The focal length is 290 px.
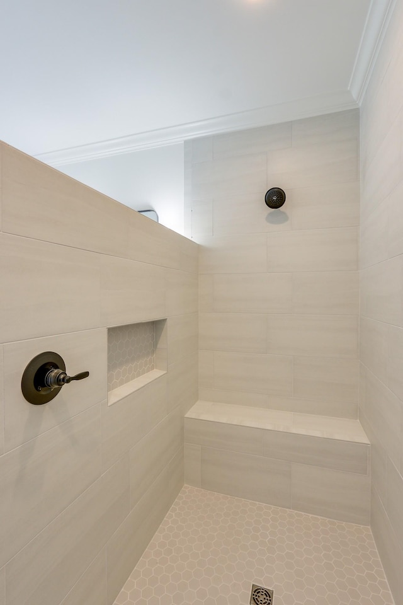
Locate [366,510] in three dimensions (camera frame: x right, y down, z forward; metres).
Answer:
(0.88, 1.11, 1.55)

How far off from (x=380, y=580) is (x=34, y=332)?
1.71 meters

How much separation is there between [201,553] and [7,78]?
2.65 m

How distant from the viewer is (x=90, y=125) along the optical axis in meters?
2.06

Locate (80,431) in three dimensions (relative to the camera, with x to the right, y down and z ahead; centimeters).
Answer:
(-41, 43, 98)

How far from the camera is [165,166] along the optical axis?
2.29 metres

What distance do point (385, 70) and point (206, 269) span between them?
4.54 ft

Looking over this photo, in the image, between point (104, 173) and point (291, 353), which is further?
point (104, 173)

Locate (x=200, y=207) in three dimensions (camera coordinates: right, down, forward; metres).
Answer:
(-0.01, -0.70, 2.14)

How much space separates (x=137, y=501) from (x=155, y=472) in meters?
0.18

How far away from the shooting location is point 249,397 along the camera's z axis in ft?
6.70

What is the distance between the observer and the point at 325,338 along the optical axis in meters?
1.87

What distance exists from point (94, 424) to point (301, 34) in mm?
1934

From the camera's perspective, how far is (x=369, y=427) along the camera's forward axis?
1.56 m

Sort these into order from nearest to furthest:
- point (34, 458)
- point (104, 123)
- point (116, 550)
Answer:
point (34, 458) < point (116, 550) < point (104, 123)

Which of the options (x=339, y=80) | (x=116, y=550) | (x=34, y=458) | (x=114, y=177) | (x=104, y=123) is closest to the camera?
(x=34, y=458)

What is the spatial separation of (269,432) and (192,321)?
85 cm

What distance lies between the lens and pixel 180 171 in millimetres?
2240

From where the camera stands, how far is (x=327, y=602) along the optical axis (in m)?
1.15

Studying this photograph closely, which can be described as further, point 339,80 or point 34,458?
point 339,80

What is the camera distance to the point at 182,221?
223cm

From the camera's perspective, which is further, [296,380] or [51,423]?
[296,380]

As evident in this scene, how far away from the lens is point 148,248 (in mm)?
1418
